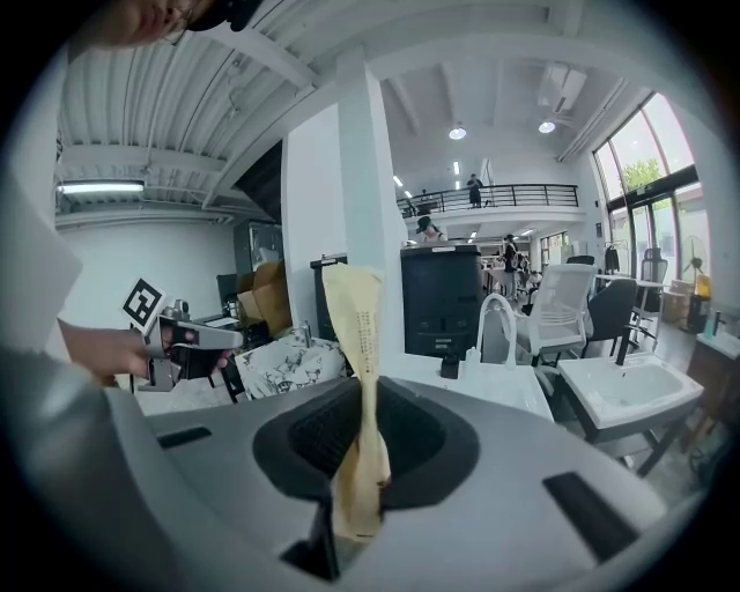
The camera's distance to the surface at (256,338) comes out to 4.3 feet.
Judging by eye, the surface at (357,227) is 2.7 feet from the camera.
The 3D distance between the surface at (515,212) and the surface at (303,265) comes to 20.2 feet.
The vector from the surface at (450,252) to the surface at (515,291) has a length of 12.7 feet.
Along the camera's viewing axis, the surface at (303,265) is 5.1 feet out.
